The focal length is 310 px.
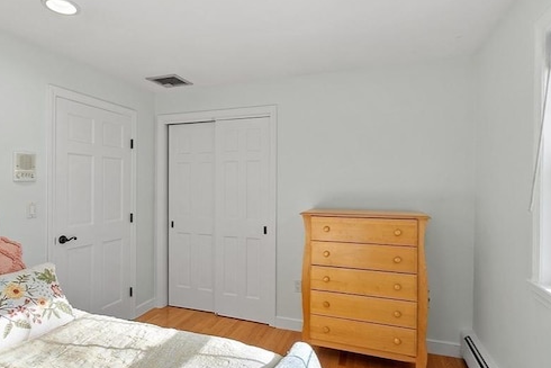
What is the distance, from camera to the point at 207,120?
333 cm

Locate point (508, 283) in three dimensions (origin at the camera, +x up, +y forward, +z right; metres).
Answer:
(-0.56, 1.85, 1.33)

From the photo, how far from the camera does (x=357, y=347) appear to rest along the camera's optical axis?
2.36m

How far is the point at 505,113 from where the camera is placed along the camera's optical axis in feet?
6.20

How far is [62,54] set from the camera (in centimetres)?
240

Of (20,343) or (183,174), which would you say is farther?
(183,174)

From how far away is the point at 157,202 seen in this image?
348 centimetres

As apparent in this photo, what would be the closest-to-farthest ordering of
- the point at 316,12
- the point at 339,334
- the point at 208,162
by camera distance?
1. the point at 316,12
2. the point at 339,334
3. the point at 208,162

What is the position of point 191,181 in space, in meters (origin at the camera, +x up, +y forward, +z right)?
(0.03, 3.43, -0.93)

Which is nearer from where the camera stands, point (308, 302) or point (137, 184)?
point (308, 302)

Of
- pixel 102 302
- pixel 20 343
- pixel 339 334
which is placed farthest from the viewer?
pixel 102 302

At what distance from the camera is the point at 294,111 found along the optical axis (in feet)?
9.84

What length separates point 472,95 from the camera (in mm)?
2537

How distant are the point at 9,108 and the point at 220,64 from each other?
1570 millimetres

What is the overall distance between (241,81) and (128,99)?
116 cm

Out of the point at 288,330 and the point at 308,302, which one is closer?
the point at 308,302

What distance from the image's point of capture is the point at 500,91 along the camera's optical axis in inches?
77.2

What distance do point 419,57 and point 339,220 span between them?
1498 mm

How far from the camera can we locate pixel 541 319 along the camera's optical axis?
149cm

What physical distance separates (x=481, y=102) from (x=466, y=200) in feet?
2.54

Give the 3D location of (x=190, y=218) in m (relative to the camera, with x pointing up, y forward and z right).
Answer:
(-0.38, 3.45, -0.95)

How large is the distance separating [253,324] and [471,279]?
1.99 metres

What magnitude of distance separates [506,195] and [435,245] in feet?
2.88
